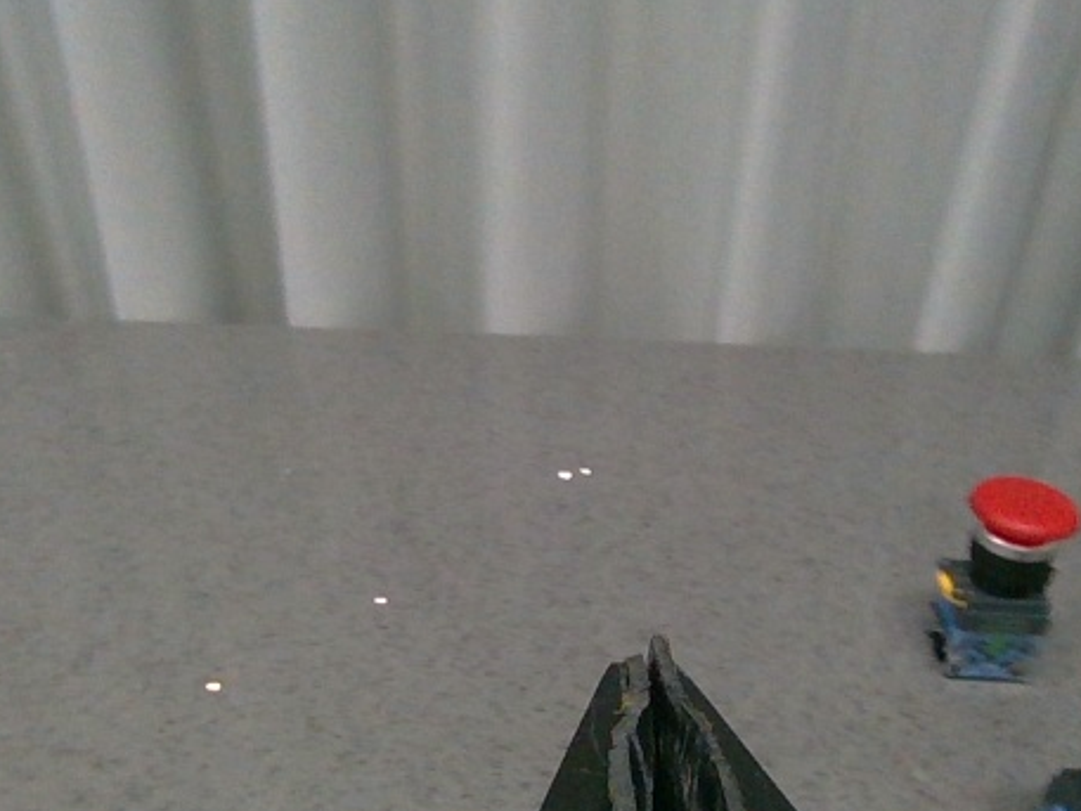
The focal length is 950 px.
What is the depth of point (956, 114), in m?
0.59
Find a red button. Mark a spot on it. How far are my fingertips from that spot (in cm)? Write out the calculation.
Where the fingertips would meet: at (623, 681), depth ≈ 10.2 cm
Red button: at (1018, 509), depth ≈ 33.8 cm
Forward = object depth − fingertip depth = 33.8 − 10.2 = 23.6 cm
Right of the fingertips ≈ 16.3 cm
Down from the fingertips ≈ -1.1 cm
Total distance = √(forward² + right² + down²) = √(23.6² + 16.3² + (-1.1)²) = 28.7 cm
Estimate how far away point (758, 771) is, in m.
0.08
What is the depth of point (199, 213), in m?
0.67
